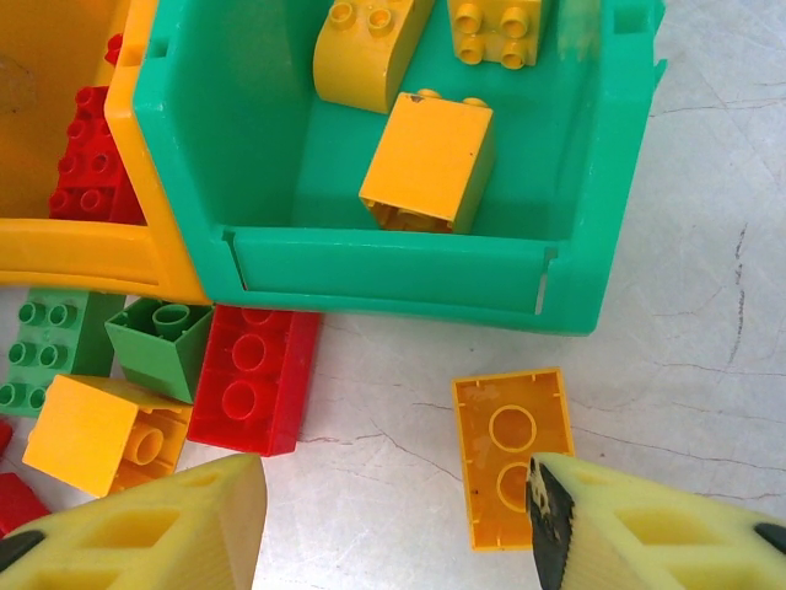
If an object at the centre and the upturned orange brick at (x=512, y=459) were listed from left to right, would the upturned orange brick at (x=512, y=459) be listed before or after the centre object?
after
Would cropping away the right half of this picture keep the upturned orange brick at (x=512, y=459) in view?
no
